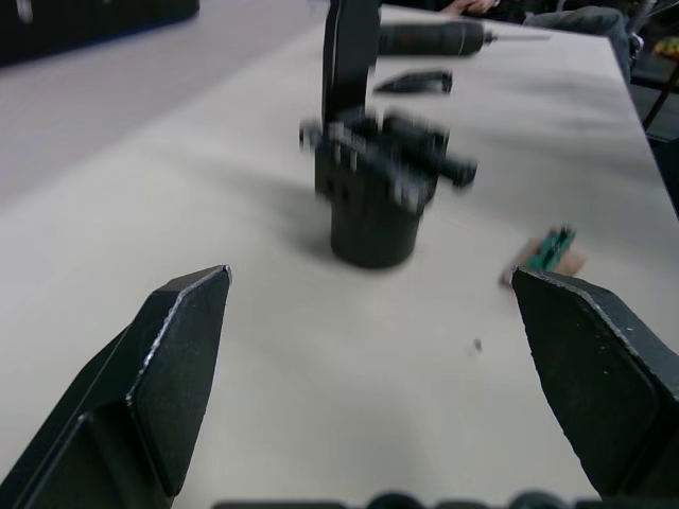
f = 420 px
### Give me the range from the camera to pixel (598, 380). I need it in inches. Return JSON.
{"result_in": 2.8}

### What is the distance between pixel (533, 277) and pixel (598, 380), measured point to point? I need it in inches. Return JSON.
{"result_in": 1.1}

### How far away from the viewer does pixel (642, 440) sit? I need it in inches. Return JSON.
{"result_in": 2.4}

